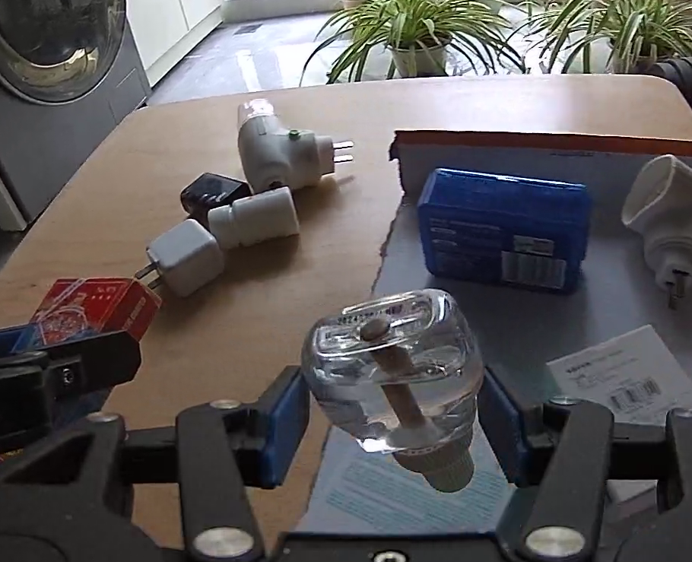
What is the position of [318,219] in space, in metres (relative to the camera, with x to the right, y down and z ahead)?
(-0.019, -0.041, 0.380)

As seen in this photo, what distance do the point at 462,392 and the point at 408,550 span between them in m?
0.071

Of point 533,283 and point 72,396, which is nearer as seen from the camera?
point 72,396

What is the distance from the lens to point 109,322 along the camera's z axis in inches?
7.50

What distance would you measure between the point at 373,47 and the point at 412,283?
3.358 ft

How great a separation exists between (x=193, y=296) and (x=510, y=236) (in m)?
0.195

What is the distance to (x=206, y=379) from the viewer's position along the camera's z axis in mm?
298

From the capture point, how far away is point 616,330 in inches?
10.40

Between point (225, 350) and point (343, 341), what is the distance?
0.619 feet

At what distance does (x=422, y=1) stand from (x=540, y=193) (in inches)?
41.06

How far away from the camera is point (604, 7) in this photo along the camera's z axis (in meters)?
0.959

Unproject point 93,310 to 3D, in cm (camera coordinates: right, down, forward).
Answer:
(-9.3, 1.2, 19.6)

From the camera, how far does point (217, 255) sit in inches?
13.61

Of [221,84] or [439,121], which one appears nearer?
[439,121]

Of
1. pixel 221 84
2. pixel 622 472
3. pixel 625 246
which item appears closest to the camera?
pixel 622 472

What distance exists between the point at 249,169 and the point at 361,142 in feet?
0.338

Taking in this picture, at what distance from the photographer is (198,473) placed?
7.6cm

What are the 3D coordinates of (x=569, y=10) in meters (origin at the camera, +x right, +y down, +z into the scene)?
(0.451, -0.551, 1.002)

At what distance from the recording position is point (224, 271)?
35.9cm

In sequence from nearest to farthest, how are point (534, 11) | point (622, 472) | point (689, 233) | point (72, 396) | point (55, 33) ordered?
point (622, 472) < point (72, 396) < point (689, 233) < point (55, 33) < point (534, 11)

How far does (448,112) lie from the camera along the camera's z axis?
45.2 centimetres

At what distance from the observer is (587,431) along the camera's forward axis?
0.081 m

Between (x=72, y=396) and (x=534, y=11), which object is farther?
(x=534, y=11)
